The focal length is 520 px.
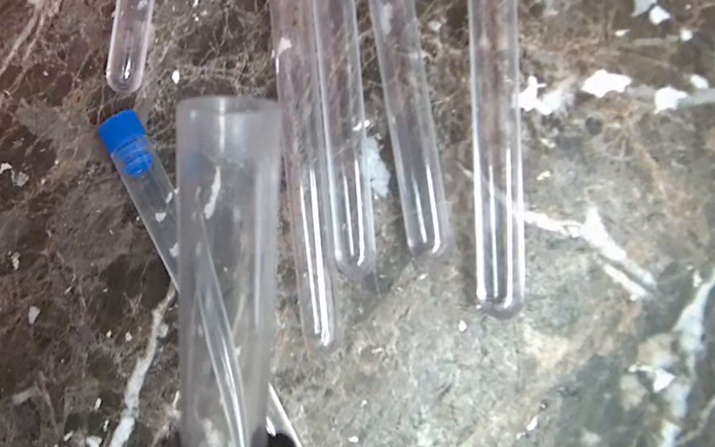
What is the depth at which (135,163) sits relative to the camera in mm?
175

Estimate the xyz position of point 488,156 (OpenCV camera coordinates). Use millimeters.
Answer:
(42, -23, 200)

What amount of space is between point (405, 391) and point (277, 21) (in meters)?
0.132

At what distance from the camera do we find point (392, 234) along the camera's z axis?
0.650 ft

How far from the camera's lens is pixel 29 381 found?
179 millimetres

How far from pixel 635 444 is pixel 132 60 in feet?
0.689

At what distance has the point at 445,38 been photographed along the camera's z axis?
0.654 feet

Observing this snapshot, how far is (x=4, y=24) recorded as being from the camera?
0.173 meters

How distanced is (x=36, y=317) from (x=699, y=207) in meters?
0.234

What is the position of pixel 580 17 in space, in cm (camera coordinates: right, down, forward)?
(7.5, -6.9, 20.6)

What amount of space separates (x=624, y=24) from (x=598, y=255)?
0.247ft

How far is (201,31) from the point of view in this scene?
0.186m

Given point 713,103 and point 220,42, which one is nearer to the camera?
point 220,42

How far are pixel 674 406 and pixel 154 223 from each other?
182 mm

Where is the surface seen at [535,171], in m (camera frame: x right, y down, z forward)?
(0.058, -0.018, 0.205)

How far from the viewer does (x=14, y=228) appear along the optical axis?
176mm

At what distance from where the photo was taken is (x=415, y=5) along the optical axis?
0.649 feet

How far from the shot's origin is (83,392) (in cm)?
18.2

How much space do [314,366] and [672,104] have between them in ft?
0.486

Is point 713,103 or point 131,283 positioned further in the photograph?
point 713,103

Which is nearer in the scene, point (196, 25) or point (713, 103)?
point (196, 25)
